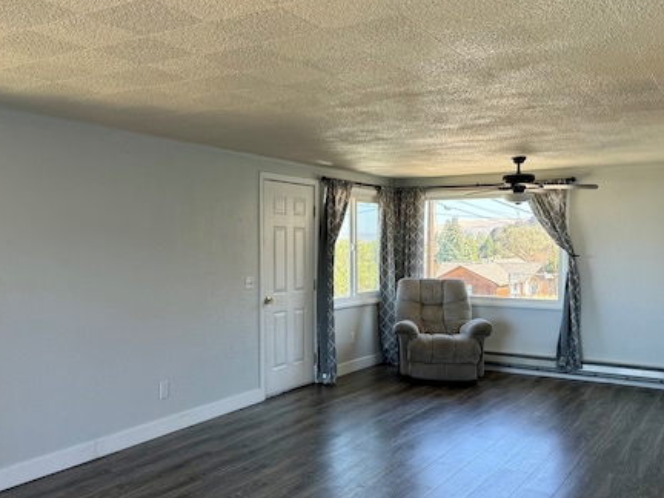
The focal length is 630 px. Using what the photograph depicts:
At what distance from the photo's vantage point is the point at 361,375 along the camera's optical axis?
7075 millimetres

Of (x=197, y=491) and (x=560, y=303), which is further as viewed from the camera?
(x=560, y=303)

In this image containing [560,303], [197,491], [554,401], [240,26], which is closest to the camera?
[240,26]

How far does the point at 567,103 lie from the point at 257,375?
3.56 metres

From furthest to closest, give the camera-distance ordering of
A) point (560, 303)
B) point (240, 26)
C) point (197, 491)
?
point (560, 303), point (197, 491), point (240, 26)

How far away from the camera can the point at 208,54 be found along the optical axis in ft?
8.68

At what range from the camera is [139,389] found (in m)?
4.57

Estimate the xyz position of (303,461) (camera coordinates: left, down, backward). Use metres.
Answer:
(0.20, 1.47, -4.29)

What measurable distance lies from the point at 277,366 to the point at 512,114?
3.34 metres

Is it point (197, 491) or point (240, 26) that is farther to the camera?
point (197, 491)

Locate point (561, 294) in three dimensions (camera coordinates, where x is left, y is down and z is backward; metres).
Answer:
(-2.57, 0.52, -7.30)

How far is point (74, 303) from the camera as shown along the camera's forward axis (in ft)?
13.4

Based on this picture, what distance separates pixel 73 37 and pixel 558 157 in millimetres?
4941

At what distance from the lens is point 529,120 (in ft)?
14.0

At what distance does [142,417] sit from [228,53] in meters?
3.04

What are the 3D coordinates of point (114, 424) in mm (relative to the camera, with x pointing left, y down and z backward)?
(1569, 1271, -4367)

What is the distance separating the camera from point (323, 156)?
5820 mm

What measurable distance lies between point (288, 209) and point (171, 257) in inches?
67.5

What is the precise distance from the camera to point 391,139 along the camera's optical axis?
4.87 metres

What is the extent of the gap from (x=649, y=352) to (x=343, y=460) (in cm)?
415

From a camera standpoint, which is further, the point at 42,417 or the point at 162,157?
the point at 162,157

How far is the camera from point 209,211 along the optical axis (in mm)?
5281

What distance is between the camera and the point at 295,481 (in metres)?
3.92
